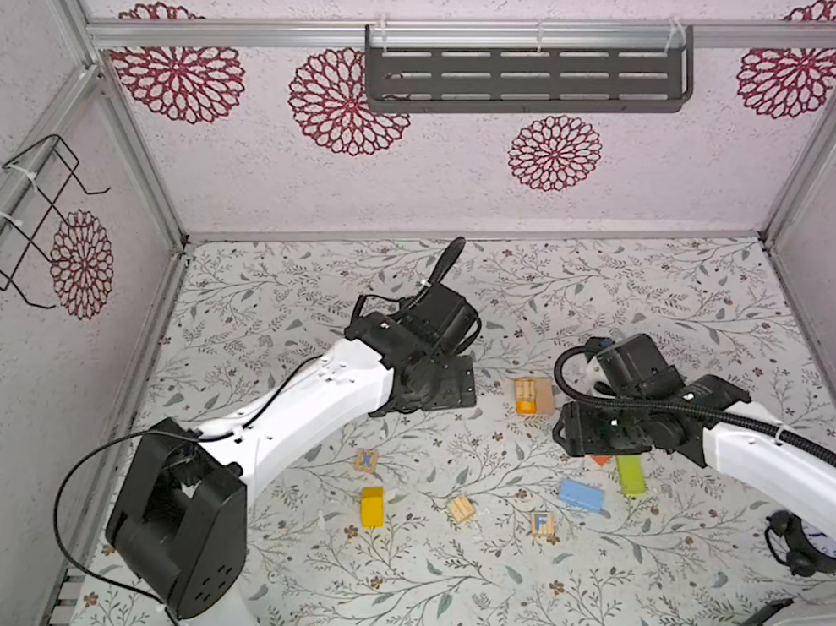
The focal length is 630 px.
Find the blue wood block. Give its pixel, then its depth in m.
(572, 492), 0.902 m
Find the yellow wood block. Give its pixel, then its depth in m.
(372, 501), 0.884 m
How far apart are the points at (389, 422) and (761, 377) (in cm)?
61.4
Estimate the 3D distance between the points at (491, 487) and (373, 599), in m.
0.221
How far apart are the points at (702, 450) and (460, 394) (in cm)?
30.0
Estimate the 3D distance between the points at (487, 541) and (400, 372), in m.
0.388
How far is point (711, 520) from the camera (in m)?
0.884
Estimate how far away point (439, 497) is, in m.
0.908
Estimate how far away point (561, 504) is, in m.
0.900
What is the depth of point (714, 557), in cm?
85.5
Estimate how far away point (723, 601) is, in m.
0.818
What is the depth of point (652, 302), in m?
1.140
